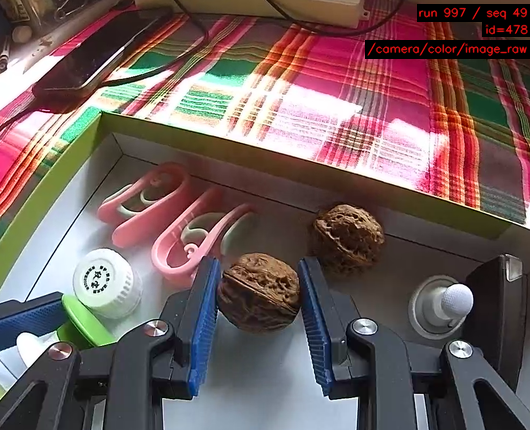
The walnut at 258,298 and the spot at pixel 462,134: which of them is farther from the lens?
My answer is the spot at pixel 462,134.
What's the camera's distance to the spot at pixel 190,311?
3.5 in from the camera.
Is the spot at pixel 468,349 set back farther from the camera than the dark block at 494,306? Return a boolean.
false
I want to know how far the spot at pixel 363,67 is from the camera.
Depth: 8.4 in.
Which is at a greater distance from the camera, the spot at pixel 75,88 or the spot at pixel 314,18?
I'd go with the spot at pixel 314,18.
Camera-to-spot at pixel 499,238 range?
I'd say 4.4 in.
